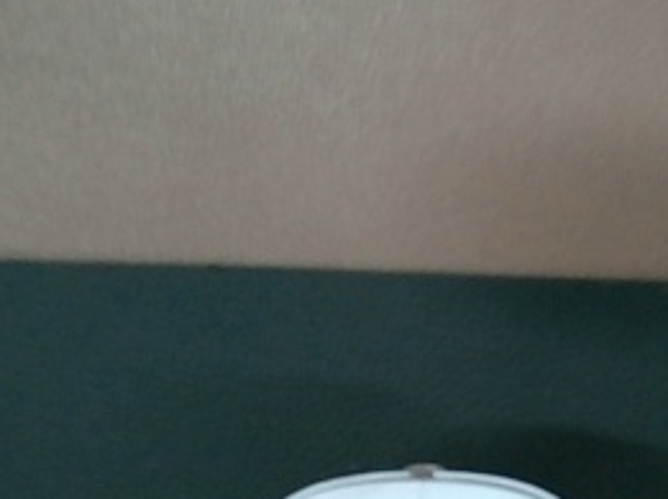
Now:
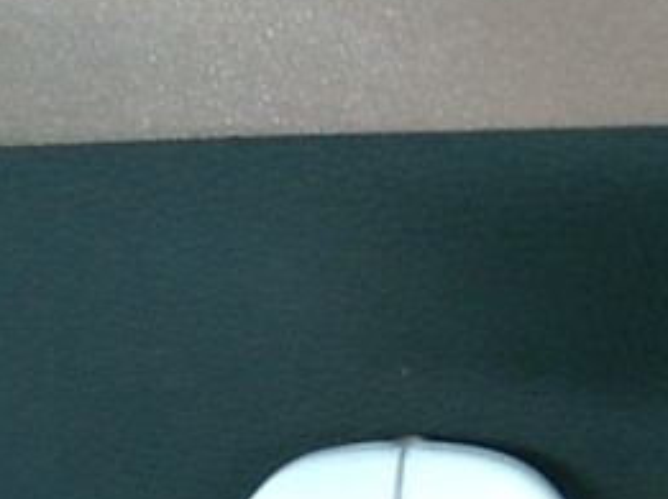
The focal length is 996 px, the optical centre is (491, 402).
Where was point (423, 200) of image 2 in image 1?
[374, 326]
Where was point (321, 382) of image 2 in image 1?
[284, 467]
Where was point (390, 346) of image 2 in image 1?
[343, 442]
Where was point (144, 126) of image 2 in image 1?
[140, 252]
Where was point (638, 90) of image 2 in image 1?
[554, 247]
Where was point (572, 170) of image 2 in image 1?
[497, 308]
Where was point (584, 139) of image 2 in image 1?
[508, 284]
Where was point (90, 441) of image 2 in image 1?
out of view
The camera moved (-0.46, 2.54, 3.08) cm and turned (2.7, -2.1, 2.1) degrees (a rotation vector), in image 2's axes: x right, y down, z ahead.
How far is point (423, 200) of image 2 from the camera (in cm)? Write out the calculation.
In image 1: (374, 326)
Lens distortion: small
Corrected for the turn = (374, 326) rotated by (-2.7, 2.1, -2.1) degrees = (409, 377)
Disparity in y = 377 - 200 = 177 px
Pixels from centre = 377 - 402 = -25 px
Depth = (focal length * move down - pixels from centre * move ahead) / disparity = (996 * 2.54 - (-25) * 3.08) / 177 = (2529.84 - (-77)) / 177 = 2606.84 / 177 = 14.7 cm
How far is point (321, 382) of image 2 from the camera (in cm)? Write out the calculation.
In image 1: (284, 467)
Lens distortion: small
Corrected for the turn = (284, 467) rotated by (-2.7, 2.1, -2.1) degrees = (324, 521)
Disparity in y = 521 - 382 = 139 px
Pixels from centre = 521 - 402 = 119 px
Depth = (focal length * move down - pixels from centre * move ahead) / disparity = (996 * 2.54 - 119 * 3.08) / 139 = (2529.84 - 366.52) / 139 = 2163.32 / 139 = 15.6 cm
